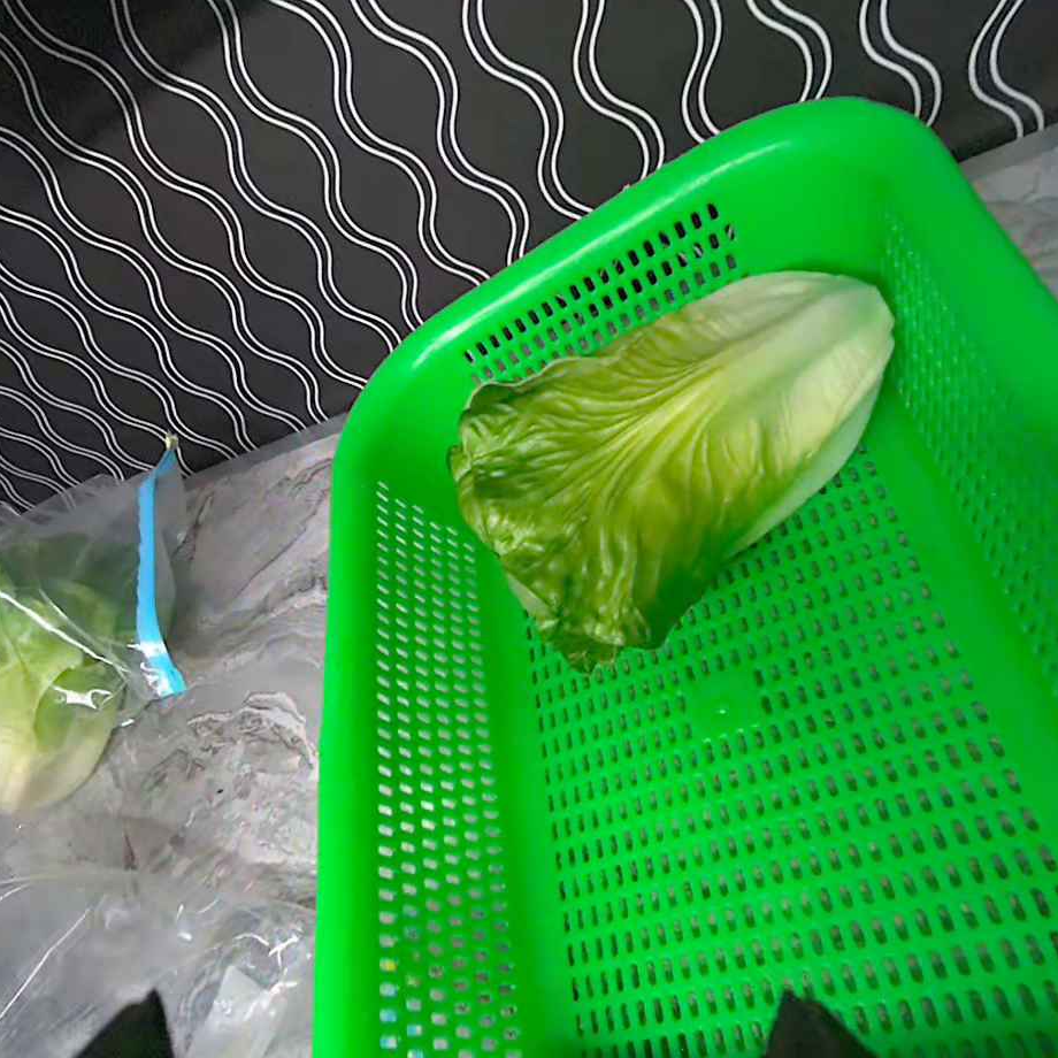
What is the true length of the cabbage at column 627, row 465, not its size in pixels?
approx. 15 cm
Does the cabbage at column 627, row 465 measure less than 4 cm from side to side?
no
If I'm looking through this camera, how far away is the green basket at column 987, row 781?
approx. 25 cm
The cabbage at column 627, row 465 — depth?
approx. 27 cm
